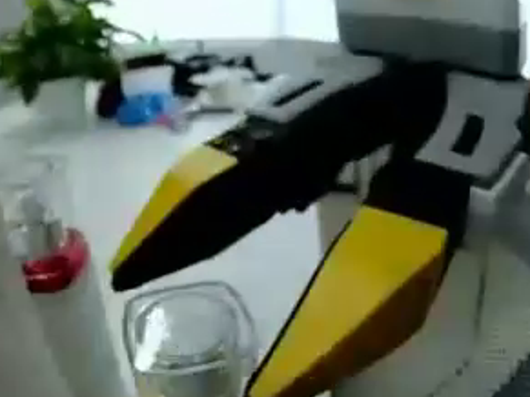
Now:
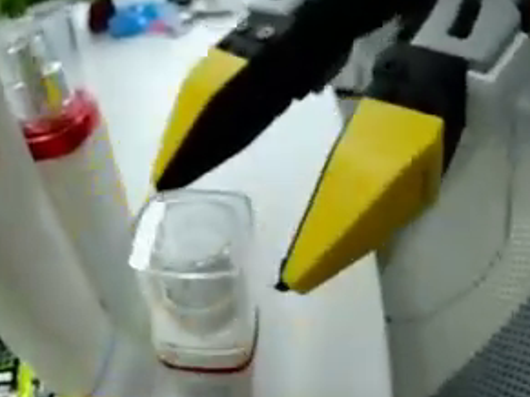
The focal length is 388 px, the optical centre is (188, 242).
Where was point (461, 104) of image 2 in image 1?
moved
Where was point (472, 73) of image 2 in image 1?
moved
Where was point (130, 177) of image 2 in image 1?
hidden
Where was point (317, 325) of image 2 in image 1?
out of view
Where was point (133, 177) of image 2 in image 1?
hidden
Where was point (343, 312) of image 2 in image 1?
out of view
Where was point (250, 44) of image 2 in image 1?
moved
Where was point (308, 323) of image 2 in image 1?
out of view
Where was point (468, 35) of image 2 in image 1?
moved
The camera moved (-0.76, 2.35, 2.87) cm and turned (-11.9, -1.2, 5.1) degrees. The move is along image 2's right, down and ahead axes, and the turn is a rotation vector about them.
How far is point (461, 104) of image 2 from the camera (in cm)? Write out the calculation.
Same point in image 1: it moved, so can't triangulate
Depth by eye ~ 6.8 cm
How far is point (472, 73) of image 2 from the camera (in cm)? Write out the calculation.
Same point in image 1: it moved, so can't triangulate
Depth by eye ~ 6.6 cm
